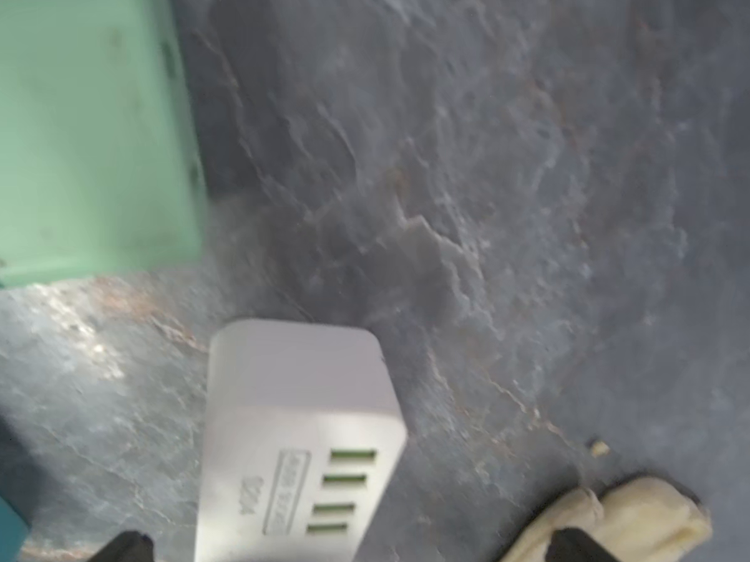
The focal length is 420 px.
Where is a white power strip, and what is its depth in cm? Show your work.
Location: (305, 433)
Edges: (202, 465), (388, 479)
Size in the image = √((388 − 202)² + (479 − 465)²) = 187 px
Physical size ≈ 4.5 cm
Distance = focal length × physical size / size in the image = 420 × 4.5 / 187 = 10.1 cm
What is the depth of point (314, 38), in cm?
8.2
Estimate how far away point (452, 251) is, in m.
0.12
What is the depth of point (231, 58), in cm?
8.1
